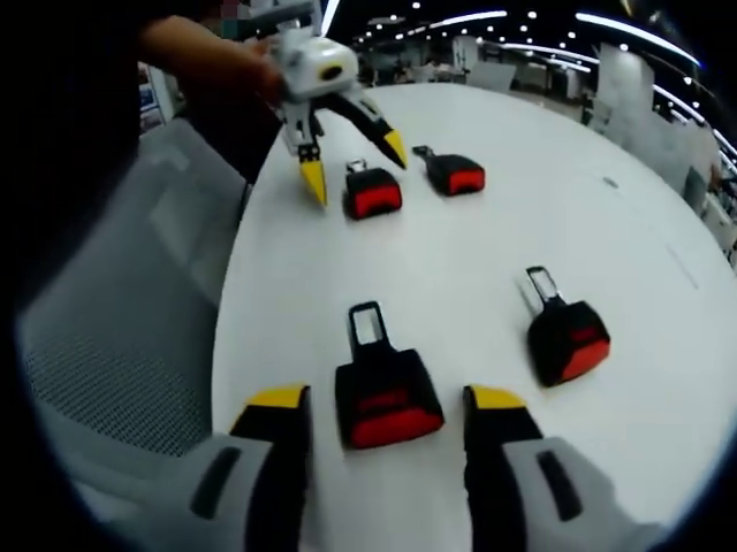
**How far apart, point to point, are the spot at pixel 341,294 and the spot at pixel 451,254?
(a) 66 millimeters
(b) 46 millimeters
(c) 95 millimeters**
c

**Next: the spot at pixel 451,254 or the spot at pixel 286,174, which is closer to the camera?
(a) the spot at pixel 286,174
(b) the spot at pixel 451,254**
b

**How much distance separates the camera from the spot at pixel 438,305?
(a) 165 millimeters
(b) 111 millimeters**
a

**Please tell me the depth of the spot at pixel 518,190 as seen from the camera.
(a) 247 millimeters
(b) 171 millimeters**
a

